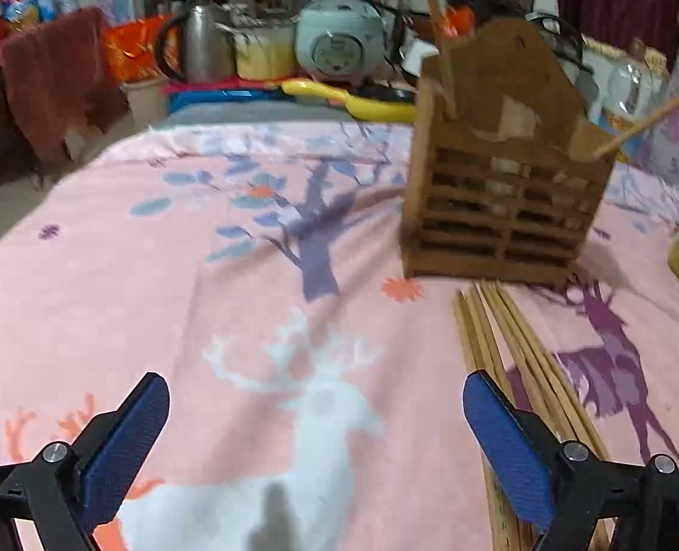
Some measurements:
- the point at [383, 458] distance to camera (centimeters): 16.4
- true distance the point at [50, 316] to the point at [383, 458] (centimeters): 24.3
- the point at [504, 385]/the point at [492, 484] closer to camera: point at [492, 484]
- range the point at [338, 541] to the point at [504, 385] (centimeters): 12.9
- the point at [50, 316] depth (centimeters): 20.5
